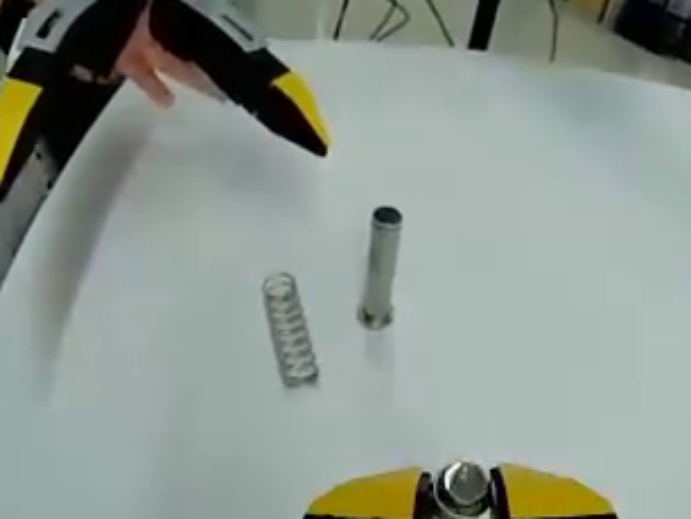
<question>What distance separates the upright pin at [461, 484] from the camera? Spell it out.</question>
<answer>one hundred thirteen millimetres</answer>
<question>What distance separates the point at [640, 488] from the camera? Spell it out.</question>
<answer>one hundred forty-eight millimetres</answer>
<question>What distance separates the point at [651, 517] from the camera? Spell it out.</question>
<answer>one hundred thirty-eight millimetres</answer>
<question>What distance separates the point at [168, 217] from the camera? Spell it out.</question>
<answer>two hundred sixty-two millimetres</answer>
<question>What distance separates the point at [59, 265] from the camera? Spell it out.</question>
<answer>two hundred thirty-one millimetres</answer>
